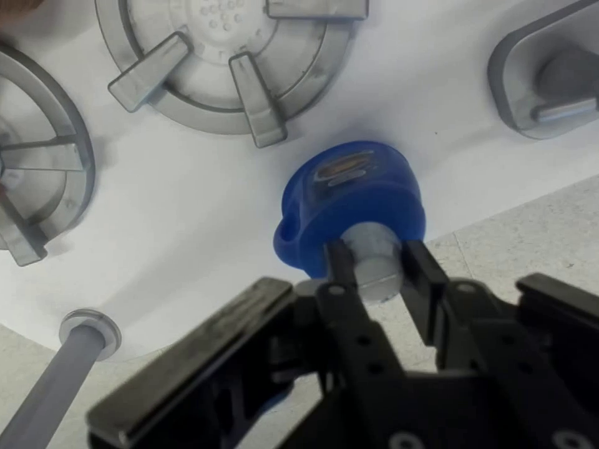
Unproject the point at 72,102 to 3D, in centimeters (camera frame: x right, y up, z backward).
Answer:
(-13.0, 7.0, -26.3)

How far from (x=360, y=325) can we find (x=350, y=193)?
82 mm

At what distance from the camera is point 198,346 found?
0.10 metres

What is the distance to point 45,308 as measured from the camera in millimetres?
331

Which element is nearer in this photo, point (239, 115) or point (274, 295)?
point (274, 295)

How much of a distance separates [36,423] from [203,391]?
0.23m

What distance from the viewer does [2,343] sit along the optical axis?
0.92m

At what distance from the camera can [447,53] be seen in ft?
0.79

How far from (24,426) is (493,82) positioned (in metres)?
0.32

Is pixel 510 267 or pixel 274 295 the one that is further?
pixel 510 267

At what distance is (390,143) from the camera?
263 mm

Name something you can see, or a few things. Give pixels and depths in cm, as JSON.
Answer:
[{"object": "worktop", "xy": [160, 187], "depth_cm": 28.4}, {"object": "burner", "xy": [250, 80], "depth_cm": 23.1}]

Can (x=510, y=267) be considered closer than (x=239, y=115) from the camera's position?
No

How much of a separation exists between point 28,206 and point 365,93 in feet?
0.71

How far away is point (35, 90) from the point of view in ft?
0.83

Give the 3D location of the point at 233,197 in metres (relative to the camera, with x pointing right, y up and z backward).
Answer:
(-0.041, 0.016, -0.284)

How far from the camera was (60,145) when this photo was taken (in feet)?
0.84

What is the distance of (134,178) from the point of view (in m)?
0.28
